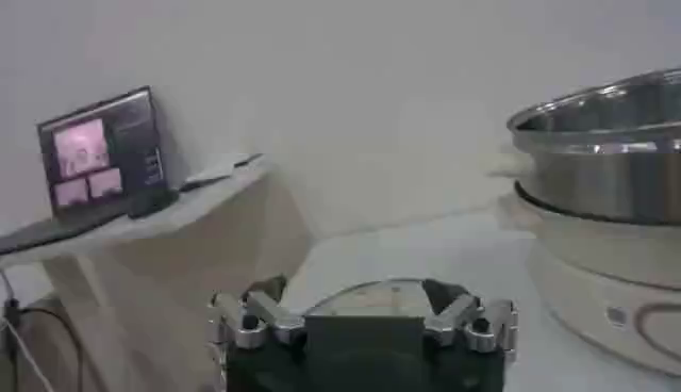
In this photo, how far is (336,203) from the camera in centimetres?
82.1

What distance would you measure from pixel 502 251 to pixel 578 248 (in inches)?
10.06

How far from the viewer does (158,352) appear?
1.093 meters

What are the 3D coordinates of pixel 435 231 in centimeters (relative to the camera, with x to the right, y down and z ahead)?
(19.6, 7.0, 70.4)

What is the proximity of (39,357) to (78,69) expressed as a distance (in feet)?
2.803

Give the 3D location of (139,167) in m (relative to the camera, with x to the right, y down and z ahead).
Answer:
(-0.484, -0.070, 0.852)

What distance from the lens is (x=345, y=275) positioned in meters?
0.650

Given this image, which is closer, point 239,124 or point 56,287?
point 239,124

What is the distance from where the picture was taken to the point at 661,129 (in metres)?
0.225

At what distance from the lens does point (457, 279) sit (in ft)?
1.746

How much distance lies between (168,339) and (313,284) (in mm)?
678

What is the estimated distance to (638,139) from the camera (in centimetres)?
23.7

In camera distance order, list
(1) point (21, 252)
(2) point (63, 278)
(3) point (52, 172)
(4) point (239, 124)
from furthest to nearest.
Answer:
(2) point (63, 278), (3) point (52, 172), (4) point (239, 124), (1) point (21, 252)

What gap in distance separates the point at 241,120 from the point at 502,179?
590 mm

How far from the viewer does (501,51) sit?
65.0 cm

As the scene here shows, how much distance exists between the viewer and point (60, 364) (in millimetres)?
1072

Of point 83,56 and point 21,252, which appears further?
point 83,56

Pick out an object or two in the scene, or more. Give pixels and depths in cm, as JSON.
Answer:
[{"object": "cover", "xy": [372, 296], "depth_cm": 55.7}, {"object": "laptop", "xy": [101, 148], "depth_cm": 87.6}]
